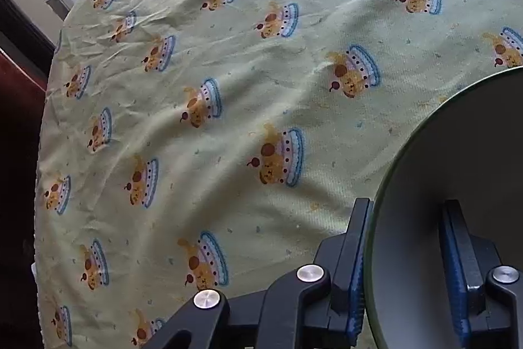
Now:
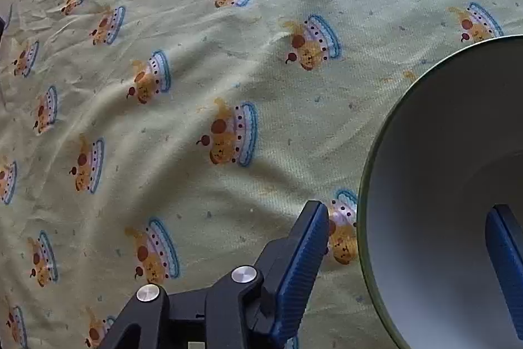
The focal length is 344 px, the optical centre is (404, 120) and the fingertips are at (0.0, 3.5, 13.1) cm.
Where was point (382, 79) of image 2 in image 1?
[420, 105]
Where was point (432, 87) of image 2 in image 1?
[456, 113]
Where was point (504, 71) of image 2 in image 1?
out of view
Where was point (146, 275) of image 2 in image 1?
[196, 282]
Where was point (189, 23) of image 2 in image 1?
[237, 53]
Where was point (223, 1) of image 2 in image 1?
[269, 32]
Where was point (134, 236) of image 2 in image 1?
[186, 247]
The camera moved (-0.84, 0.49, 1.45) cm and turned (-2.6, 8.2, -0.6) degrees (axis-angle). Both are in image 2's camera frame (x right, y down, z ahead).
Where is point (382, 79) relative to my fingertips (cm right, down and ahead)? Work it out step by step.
Match in image 1: (420, 105)
Lens distortion: small
Without the rotation = (420, 105) rotated by (2.6, -8.2, 0.6) degrees = (371, 89)
Shift in x = 371 - 382 = -11 px
Pixels from centre = 371 - 404 = -33 px
Depth = (focal length * move right - pixels from centre * move ahead) / shift = (344 * (-0.84) - (-33) * 1.45) / (-11) = (-288.96 - (-47.85)) / (-11) = -241.11 / (-11) = 21.9 cm
Right of the camera = (x - centre x) * depth / focal length = (382 - 404) * 21.9 / 344 = -1.4 cm
Down from the camera = (y - centre y) * depth / focal length = (79 - 120) * 21.9 / 344 = -2.6 cm
Offset = (right, down, depth) - fingertips = (-1.4, -2.6, 21.9) - (0.0, 3.5, 13.1) = (-1.4, -6.1, 8.8) cm
Between the fingers? no
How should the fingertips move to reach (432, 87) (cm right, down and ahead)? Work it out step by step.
Match in image 1: (456, 113)
Lens distortion: small
Without the rotation = (456, 113) rotated by (2.6, -8.2, 0.6) degrees = (407, 98)
Shift in x = 407 - 432 = -25 px
Pixels from centre = 407 - 404 = 3 px
Depth = (focal length * move right - pixels from centre * move ahead) / shift = (344 * (-0.84) - 3 * 1.45) / (-25) = (-288.96 - 4.35) / (-25) = -293.31 / (-25) = 11.7 cm
Right of the camera = (x - centre x) * depth / focal length = (432 - 404) * 11.7 / 344 = 1.0 cm
Down from the camera = (y - centre y) * depth / focal length = (87 - 120) * 11.7 / 344 = -1.1 cm
Offset = (right, down, depth) - fingertips = (1.0, -1.1, 11.7) - (0.0, 3.5, 13.1) = (1.0, -4.6, -1.4) cm
Between the fingers? no
